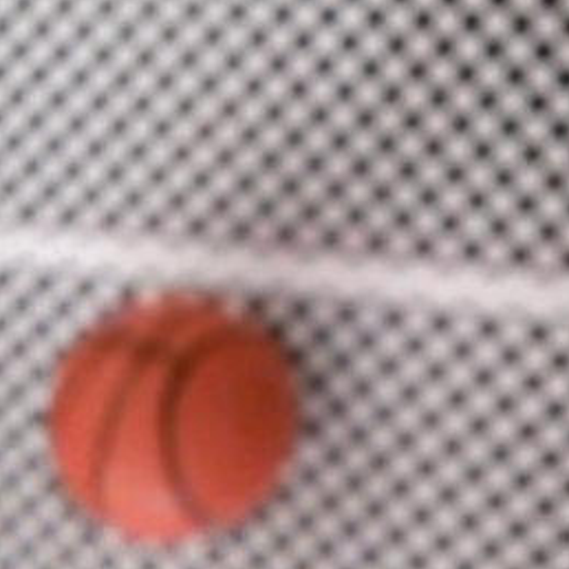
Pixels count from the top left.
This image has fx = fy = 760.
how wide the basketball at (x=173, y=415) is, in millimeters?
52 millimeters
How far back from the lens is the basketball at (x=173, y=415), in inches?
6.2 inches
